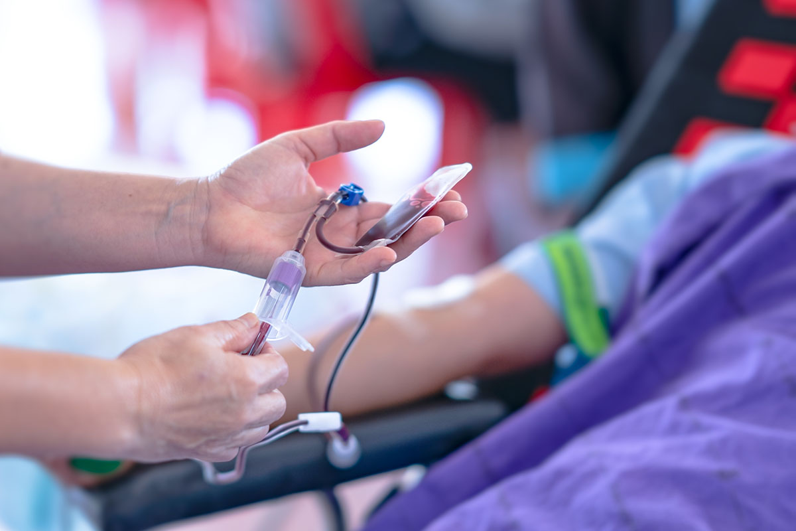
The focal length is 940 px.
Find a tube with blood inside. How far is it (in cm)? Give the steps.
Position in the image: (279, 303)
Edge pixels: (258, 354), (291, 251)
Size in pixels = √((291 − 258)² + (354 − 251)²) = 108 px
Physical size ≈ 7.7 cm
Depth = focal length × physical size ÷ size in pixels = 940 × 7.7 ÷ 108 = 67.0 cm
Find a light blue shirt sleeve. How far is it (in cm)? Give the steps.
Position in the image: (637, 216)
Edge pixels: (534, 288), (759, 131)
Size in pixels = √((759 − 534)² + (288 − 131)²) = 274 px
Physical size ≈ 29.5 cm
Depth = focal length × physical size ÷ size in pixels = 940 × 29.5 ÷ 274 = 101.2 cm
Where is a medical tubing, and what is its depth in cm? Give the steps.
Position in the image: (350, 342)
Edge pixels: (322, 410), (377, 273)
Size in pixels = √((377 − 322)² + (410 − 273)²) = 148 px
Physical size ≈ 12.9 cm
Depth = focal length × physical size ÷ size in pixels = 940 × 12.9 ÷ 148 = 81.9 cm
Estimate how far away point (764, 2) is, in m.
1.096
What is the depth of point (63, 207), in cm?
71.8
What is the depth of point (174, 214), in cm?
71.4
